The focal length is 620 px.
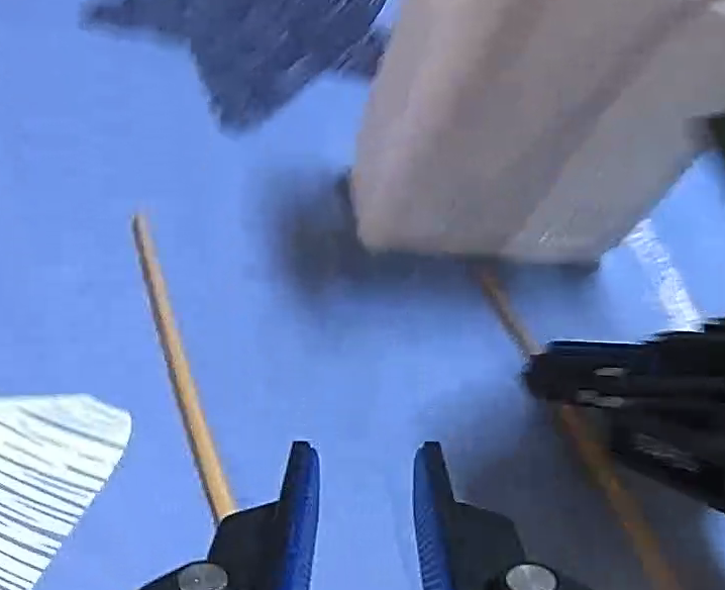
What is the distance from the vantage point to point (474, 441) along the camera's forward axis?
23.1 centimetres

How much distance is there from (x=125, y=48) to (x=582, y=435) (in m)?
0.30

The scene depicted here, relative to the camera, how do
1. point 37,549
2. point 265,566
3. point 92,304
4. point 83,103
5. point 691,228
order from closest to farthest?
point 265,566 → point 37,549 → point 92,304 → point 83,103 → point 691,228

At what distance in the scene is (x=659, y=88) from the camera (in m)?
0.20

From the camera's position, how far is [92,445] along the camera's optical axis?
0.19 m

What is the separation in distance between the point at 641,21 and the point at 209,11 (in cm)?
26.8

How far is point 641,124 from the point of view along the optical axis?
216 mm

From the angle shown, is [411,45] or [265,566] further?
[411,45]

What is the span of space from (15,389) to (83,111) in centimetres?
14.9

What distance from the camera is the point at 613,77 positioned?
7.66 inches

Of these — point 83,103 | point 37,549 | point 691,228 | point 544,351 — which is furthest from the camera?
point 691,228

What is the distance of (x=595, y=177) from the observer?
0.24 m

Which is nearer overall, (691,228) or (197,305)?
(197,305)

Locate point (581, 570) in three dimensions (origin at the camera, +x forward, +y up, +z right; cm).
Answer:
(21.0, -10.4, 8.3)

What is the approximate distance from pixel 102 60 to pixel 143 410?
8.04 inches

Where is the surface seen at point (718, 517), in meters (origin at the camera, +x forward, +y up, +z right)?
(0.239, -0.102, 0.164)

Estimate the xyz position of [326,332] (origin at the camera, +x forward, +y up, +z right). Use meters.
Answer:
(0.241, -0.015, -0.014)

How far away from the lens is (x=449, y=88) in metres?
0.20

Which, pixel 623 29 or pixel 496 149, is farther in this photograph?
pixel 496 149

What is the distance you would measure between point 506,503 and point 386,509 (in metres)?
0.05

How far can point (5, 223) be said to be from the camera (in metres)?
0.23

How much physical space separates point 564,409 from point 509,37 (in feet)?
0.50

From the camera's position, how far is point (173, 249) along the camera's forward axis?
9.61 inches
